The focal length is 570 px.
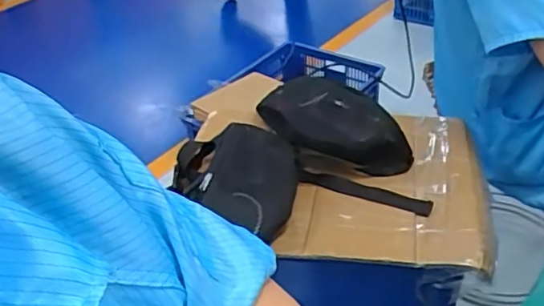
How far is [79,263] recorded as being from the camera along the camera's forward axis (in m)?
0.232

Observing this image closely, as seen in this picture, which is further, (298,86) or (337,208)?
(298,86)

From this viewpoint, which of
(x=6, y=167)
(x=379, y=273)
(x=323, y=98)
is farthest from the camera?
(x=323, y=98)

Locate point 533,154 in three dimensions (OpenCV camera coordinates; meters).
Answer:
(0.441, 0.002, 0.967)

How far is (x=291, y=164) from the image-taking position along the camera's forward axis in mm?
870

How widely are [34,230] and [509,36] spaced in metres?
0.719

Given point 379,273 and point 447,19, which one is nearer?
point 379,273

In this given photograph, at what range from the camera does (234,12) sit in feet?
9.410

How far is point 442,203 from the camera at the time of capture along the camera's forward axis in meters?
0.792

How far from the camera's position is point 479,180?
84.7 centimetres

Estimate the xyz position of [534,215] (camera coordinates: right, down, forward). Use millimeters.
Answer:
(704, 167, 1532)

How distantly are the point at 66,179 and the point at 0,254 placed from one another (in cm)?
4.7

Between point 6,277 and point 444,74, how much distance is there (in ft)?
3.198

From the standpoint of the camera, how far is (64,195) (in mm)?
259

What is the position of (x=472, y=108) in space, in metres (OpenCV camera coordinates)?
(0.354, -0.079, 1.010)

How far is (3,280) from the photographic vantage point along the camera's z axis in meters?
0.220

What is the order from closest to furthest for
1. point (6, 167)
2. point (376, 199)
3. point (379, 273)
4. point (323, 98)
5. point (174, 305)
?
point (6, 167) → point (174, 305) → point (379, 273) → point (376, 199) → point (323, 98)

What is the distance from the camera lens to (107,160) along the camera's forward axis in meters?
0.292

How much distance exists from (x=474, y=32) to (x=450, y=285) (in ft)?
1.324

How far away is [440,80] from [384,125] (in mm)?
282

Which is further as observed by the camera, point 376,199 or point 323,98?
point 323,98

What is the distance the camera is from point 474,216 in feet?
2.525

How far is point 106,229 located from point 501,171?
88.5 centimetres
